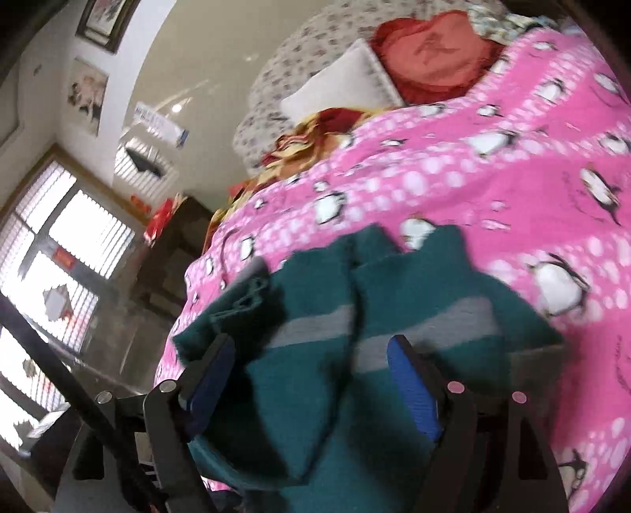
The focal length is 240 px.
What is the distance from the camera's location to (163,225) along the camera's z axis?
1682 mm

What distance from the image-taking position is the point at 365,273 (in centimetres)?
19.1

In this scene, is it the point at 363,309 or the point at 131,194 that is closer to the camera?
the point at 363,309

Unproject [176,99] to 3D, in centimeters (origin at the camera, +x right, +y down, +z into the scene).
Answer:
(-83.3, -106.8, 104.3)

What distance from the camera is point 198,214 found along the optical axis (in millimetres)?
1869

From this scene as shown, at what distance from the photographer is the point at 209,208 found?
1.913 metres

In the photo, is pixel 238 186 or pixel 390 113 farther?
pixel 238 186

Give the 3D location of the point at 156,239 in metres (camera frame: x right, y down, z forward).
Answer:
(-1.222, -0.253, 1.627)

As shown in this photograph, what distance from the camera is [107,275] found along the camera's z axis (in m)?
1.826

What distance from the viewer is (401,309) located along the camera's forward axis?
0.158 m

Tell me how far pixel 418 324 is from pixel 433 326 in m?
0.011

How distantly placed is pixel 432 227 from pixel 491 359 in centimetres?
12.6

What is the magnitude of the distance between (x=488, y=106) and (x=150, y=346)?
2.869 m

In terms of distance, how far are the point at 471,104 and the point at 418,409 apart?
44.6 centimetres

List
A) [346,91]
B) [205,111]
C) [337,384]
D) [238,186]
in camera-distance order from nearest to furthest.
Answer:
[337,384], [346,91], [205,111], [238,186]

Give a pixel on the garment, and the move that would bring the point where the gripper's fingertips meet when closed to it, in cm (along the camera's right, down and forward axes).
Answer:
(316, 375), offset (0.2, 2.9, 1.4)

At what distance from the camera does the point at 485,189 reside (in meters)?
0.149

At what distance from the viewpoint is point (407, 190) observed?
197 millimetres
